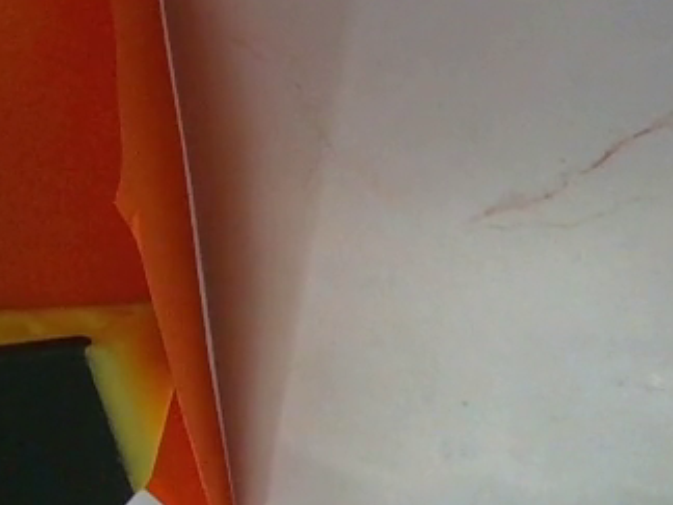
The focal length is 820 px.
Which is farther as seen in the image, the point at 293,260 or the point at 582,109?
the point at 293,260

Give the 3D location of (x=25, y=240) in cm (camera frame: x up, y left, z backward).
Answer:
(0.2, 6.3, -17.2)

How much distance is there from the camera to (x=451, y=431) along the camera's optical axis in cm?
15.0

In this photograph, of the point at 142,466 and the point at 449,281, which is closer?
the point at 449,281

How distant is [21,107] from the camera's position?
0.547 feet

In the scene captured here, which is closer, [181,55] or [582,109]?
[582,109]

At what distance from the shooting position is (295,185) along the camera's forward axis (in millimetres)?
160

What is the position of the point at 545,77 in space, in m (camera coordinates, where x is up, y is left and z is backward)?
(0.025, -0.029, -0.113)

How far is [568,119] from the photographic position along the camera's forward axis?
0.113 m

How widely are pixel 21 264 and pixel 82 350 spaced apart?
2.8 centimetres

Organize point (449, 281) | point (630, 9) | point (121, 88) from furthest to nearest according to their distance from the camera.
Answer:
point (121, 88)
point (449, 281)
point (630, 9)

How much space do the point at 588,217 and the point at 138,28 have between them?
10.0 cm

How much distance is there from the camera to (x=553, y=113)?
0.114 metres

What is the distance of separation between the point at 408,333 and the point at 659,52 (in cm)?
7.0

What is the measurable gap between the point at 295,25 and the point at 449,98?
0.036 m

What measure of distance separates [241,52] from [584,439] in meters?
0.095

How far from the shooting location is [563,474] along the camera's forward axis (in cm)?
13.3

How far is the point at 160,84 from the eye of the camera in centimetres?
17.3

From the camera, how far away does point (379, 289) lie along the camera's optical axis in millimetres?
153

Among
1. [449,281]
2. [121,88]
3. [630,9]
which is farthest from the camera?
[121,88]

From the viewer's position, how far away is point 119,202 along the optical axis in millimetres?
167

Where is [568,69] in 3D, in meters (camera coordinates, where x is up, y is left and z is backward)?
(0.025, -0.032, -0.110)

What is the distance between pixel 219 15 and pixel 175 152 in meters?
0.033
